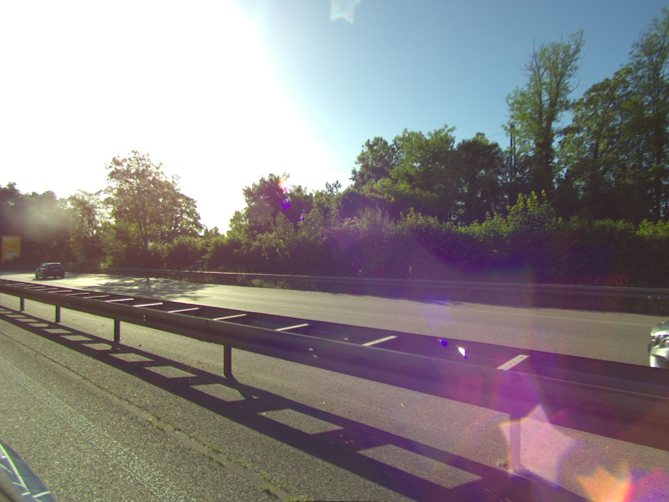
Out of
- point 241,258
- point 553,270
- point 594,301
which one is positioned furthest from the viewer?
point 241,258

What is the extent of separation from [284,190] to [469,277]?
116 feet

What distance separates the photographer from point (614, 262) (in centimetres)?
1536

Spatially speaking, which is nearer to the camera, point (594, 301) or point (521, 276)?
point (594, 301)

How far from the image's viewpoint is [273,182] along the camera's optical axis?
48.5 m

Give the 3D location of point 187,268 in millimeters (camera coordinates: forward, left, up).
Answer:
(35023, 12280, -1445)

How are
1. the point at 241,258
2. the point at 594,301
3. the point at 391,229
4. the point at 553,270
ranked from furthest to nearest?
1. the point at 241,258
2. the point at 391,229
3. the point at 553,270
4. the point at 594,301

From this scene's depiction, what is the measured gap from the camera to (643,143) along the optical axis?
31.1 meters

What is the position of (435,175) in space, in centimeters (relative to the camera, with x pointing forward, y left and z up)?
(3827, -929, 678)

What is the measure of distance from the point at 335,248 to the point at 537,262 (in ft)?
36.8

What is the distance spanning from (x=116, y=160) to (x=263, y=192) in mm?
15918

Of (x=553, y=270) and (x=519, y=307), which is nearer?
(x=519, y=307)

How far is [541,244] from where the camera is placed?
17.5m

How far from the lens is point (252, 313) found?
13786 mm

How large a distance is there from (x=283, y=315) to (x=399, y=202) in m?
27.7

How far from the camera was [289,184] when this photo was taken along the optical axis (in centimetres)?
5075

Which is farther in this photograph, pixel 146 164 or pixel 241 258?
pixel 146 164

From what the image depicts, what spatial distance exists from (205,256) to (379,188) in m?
17.6

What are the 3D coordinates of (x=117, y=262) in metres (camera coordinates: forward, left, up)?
(51.42, 26.60, -1.38)

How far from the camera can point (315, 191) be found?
4735cm

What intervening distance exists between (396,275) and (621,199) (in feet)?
64.4

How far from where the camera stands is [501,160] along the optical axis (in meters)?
40.1

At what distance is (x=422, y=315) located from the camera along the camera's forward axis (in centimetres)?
1249
